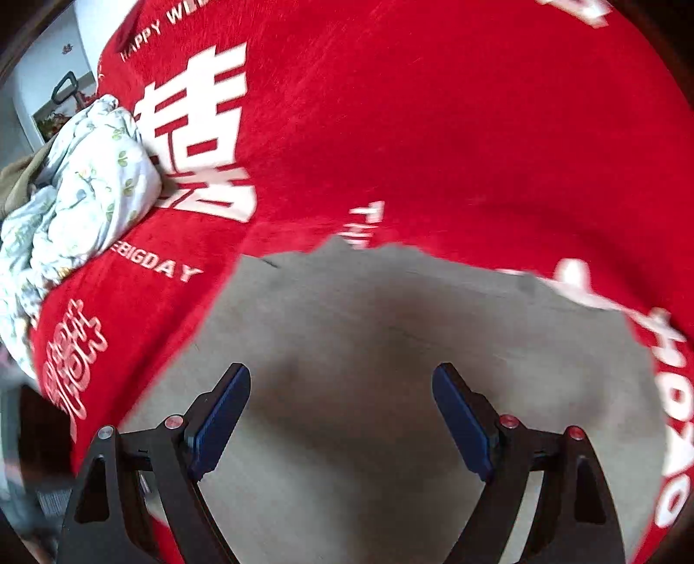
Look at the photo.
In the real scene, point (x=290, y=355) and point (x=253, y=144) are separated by 27.4 cm, point to point.
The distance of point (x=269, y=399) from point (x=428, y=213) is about 23.7 cm.
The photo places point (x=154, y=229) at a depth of 35.4 cm.
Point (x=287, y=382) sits 17.6 cm from the camera.
